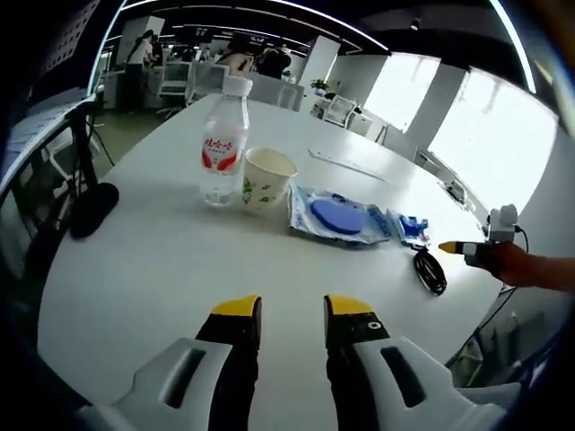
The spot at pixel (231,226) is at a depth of 24.1 cm.
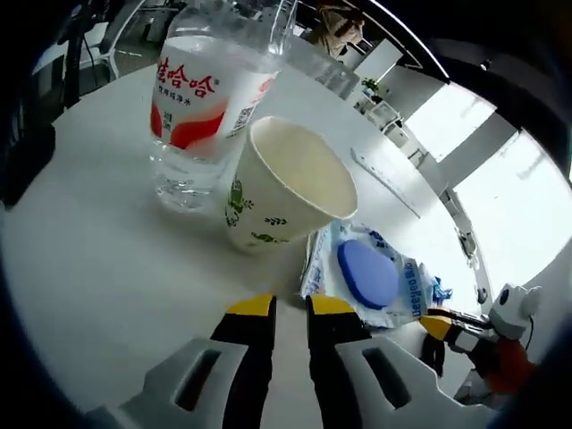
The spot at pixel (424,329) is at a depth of 21.1 cm.
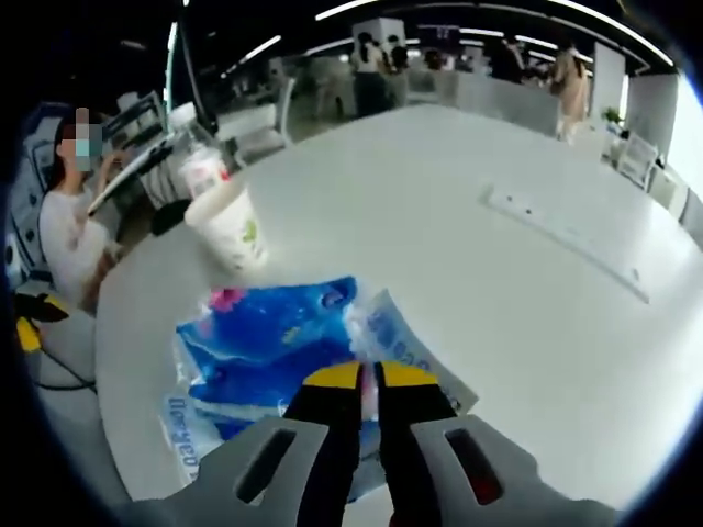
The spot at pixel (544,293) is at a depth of 16.0 cm.
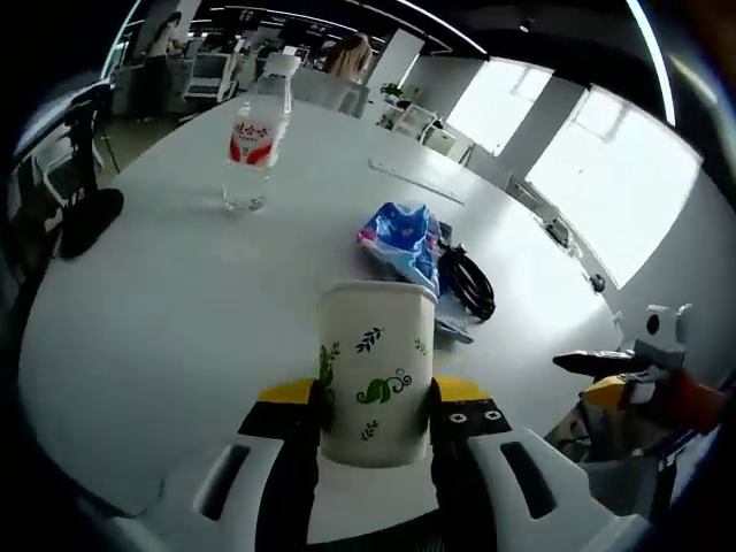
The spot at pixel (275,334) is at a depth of 17.0 cm.
